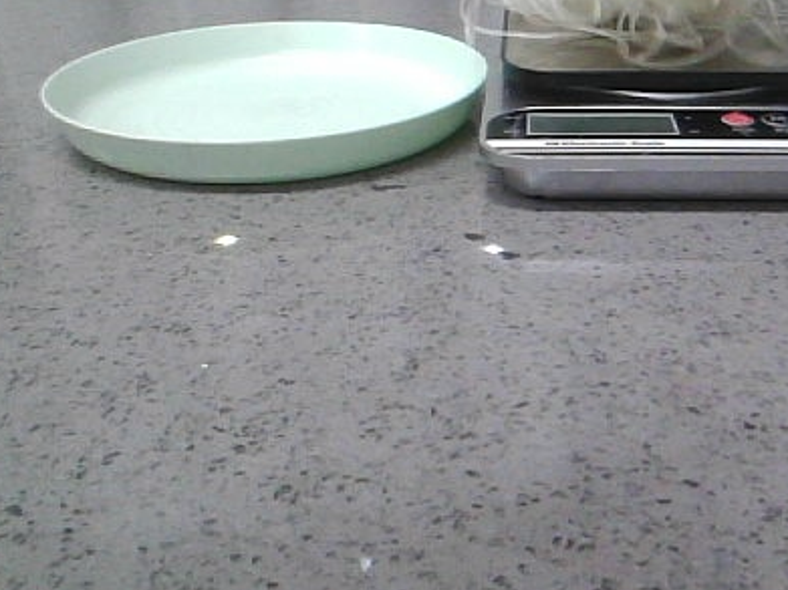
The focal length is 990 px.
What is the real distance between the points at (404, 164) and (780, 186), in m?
0.140
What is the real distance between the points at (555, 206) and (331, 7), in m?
0.542
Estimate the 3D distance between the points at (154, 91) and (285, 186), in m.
0.153
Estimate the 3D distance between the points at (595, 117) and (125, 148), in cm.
17.1
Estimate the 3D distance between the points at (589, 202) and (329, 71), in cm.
21.6
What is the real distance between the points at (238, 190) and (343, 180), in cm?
3.7
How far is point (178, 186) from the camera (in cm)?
35.8
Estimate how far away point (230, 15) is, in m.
0.779
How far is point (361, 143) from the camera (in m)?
0.360
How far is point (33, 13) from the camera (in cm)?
77.9
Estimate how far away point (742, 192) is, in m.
0.342
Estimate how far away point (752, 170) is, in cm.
33.0
